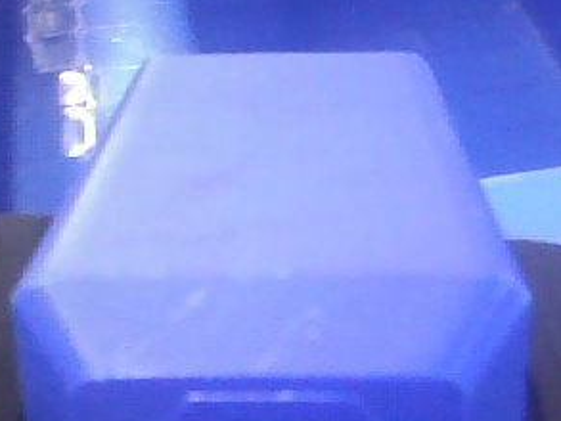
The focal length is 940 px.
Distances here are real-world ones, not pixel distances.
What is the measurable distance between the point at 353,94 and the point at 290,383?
0.172 feet

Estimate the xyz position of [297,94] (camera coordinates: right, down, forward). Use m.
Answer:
(0.002, -0.015, 0.119)

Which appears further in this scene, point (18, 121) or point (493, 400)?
point (18, 121)

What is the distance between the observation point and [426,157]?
10.1 cm

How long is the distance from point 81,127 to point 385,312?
0.412m

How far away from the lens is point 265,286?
0.081 meters

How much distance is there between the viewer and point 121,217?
0.300ft

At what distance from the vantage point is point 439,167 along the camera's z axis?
99 millimetres

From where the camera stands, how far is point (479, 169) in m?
0.450

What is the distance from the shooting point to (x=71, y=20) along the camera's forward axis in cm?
53.0

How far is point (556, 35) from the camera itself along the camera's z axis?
1.631ft

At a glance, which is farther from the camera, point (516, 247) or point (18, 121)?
point (18, 121)

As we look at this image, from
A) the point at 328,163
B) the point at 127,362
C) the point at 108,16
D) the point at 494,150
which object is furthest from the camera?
the point at 108,16

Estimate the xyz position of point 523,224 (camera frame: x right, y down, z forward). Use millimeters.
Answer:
(58, 3, 230)

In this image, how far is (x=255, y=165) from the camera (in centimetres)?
10.1

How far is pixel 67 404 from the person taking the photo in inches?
3.02

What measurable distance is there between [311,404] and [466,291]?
0.053ft

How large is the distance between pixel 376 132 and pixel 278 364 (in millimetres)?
40

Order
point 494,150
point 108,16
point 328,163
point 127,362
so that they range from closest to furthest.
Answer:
point 127,362, point 328,163, point 494,150, point 108,16

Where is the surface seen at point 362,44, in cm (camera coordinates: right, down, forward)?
(4.5, -9.0, 51.3)

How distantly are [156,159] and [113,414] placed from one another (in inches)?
1.33

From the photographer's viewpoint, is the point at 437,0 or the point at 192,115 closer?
the point at 192,115

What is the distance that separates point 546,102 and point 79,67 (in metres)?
0.244
